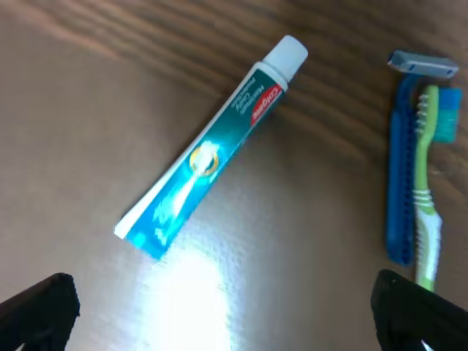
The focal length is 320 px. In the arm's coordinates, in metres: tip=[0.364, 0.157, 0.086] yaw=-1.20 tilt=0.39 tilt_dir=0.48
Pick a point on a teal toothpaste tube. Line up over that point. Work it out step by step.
Teal toothpaste tube: pixel (148, 227)
Going straight down, the gripper lands at: (222, 220)
Error right in the picture ≈ -0.043 m
Error up in the picture ≈ -0.003 m
Picture right, in the arm's axes = (cos(yaw), sin(yaw)) = (cos(-1.20), sin(-1.20)) = (0.362, -0.932)
Picture up, in the arm's axes = (-sin(yaw), cos(yaw)) = (0.932, 0.362)
Move = error right × picture right + error up × picture up = -0.043 × (0.362, -0.932) + (-0.003) × (0.932, 0.362) = (-0.018, 0.039) m
Target = tip + move = (0.364, 0.157) + (-0.018, 0.039) = (0.346, 0.196) m
Distance to move = √((-0.018)² + 0.039²) = 0.043 m
Lined up to begin with (within 0.02 m)? 0.043 ≥ 0.02, so no
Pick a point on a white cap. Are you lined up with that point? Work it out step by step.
White cap: pixel (287, 57)
Going straight down, the gripper lands at: (222, 220)
Error right in the picture ≈ 0.033 m
Error up in the picture ≈ 0.089 m
Picture right, in the arm's axes = (cos(yaw), sin(yaw)) = (cos(-1.20), sin(-1.20)) = (0.362, -0.932)
Picture up, in the arm's axes = (-sin(yaw), cos(yaw)) = (0.932, 0.362)
Move = error right × picture right + error up × picture up = 0.033 × (0.362, -0.932) + 0.089 × (0.932, 0.362) = (0.095, 0.001) m
Target = tip + move = (0.364, 0.157) + (0.095, 0.001) = (0.459, 0.158) m
Distance to move = √(0.095² + 0.001²) = 0.095 m
Lined up (within 0.02 m)? 0.095 ≥ 0.02, so no
